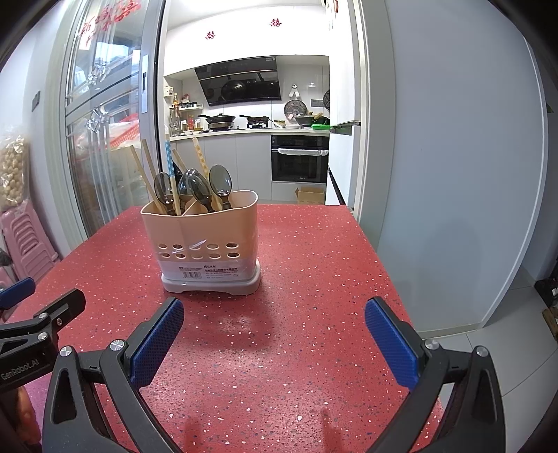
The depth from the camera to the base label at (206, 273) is 280 mm.
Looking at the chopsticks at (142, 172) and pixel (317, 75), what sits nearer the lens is the chopsticks at (142, 172).
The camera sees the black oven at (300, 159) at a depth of 1868 mm.
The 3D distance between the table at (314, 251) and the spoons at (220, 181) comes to 214 mm.
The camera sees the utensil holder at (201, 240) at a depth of 254 mm.
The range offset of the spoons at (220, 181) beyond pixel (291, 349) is 79 mm.
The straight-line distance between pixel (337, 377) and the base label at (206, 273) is 209 mm.
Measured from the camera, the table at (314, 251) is 400 mm away.
